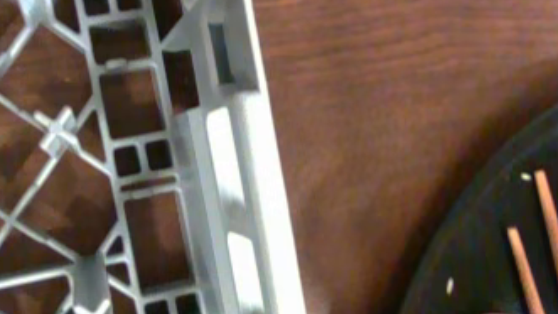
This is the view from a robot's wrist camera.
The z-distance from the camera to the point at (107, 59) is 232 millimetres.
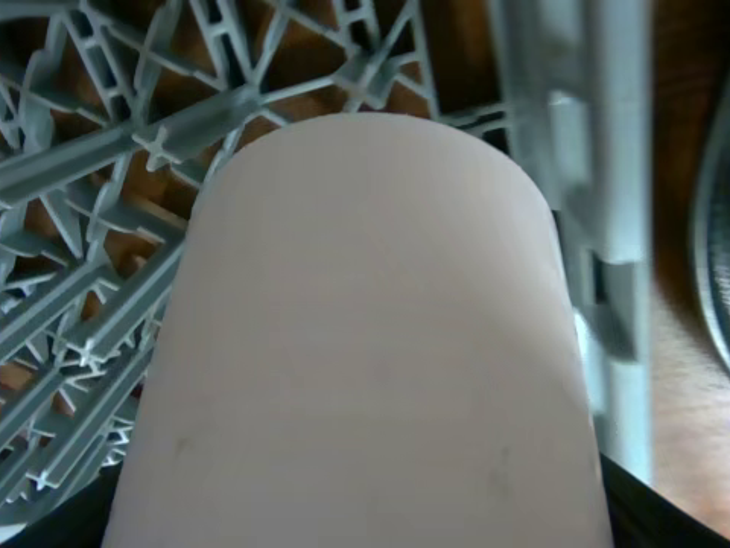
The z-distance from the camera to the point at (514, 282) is 72 millimetres.
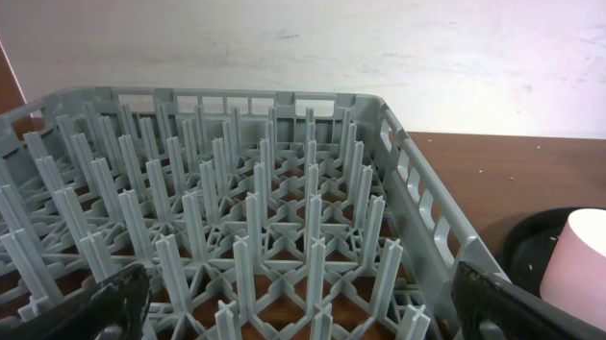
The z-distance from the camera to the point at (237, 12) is 527 millimetres.
